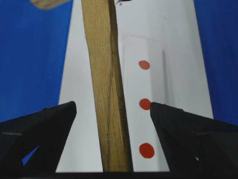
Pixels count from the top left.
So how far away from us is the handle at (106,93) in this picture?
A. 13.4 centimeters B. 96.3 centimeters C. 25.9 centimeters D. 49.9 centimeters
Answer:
A. 13.4 centimeters
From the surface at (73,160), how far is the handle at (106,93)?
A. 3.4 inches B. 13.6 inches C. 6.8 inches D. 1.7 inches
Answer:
C. 6.8 inches
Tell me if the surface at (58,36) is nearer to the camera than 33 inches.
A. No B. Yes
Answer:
B. Yes
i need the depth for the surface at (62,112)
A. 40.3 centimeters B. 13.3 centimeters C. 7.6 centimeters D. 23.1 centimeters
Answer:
B. 13.3 centimeters
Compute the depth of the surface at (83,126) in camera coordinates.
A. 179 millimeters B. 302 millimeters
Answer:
B. 302 millimeters
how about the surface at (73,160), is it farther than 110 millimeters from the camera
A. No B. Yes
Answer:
B. Yes
